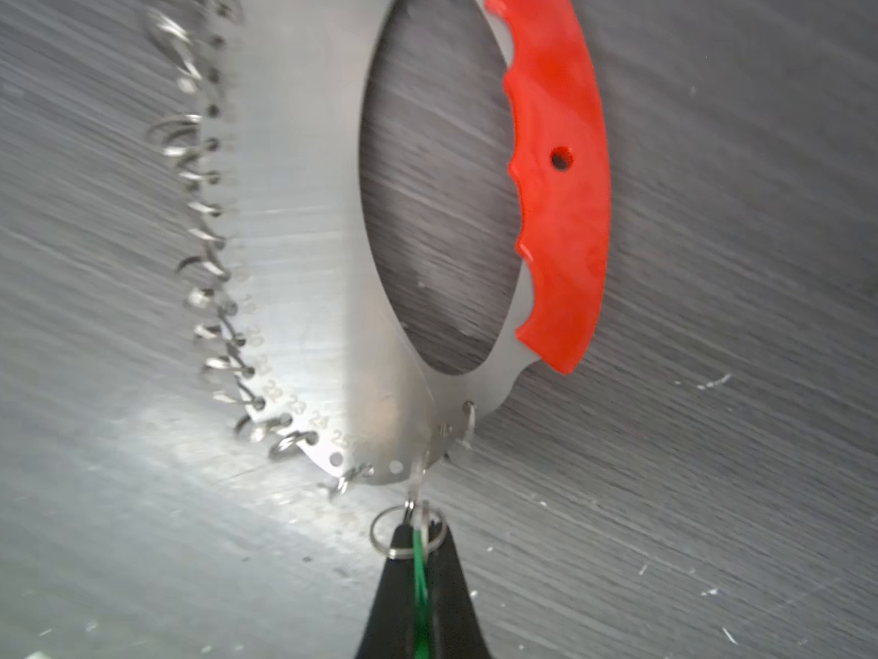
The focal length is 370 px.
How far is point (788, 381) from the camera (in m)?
0.129
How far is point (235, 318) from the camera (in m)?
0.125
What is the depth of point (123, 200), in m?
0.130
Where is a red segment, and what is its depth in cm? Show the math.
Location: (557, 168)
Edges: (516, 183), (609, 175)
Apparent size = sqrt((609 - 516)^2 + (183 - 175)^2) = 93 px
Real size: about 2.8 cm
Depth = focal length * real size / apparent size = 370 * 2.8 / 93 = 11.1 cm
